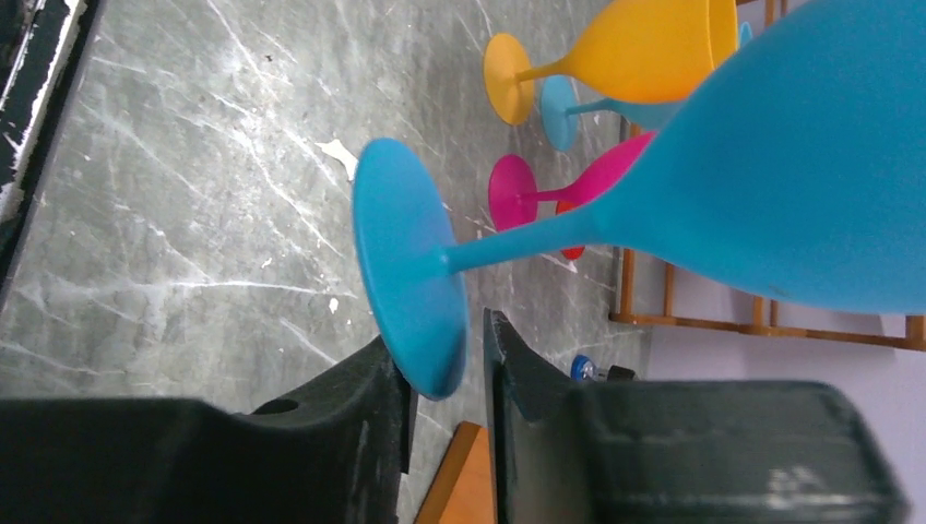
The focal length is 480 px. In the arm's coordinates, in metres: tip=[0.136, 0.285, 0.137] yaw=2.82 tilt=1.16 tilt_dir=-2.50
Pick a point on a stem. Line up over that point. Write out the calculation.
Stem: at (564, 231)
Spot straight below the gripper: (247, 296)
Gap right in the image ≈ -0.002 m
Gap up in the image ≈ 0.026 m
Image right, in the arm's axes = (cos(yaw), sin(yaw)) = (cos(2.82), sin(2.82)) = (-0.949, 0.316)
Image up, in the arm's axes = (-sin(yaw), cos(yaw)) = (-0.316, -0.949)
Move = gap right × image right + gap up × image up = -0.002 × (-0.949, 0.316) + 0.026 × (-0.316, -0.949) = (-0.006, -0.025) m
Target = tip + move = (0.136, 0.285) + (-0.006, -0.025) = (0.130, 0.260) m
Distance to move = √((-0.006)² + (-0.025)²) = 0.026 m
Lined up already (within 0.02 m)? 0.026 ≥ 0.02, so no
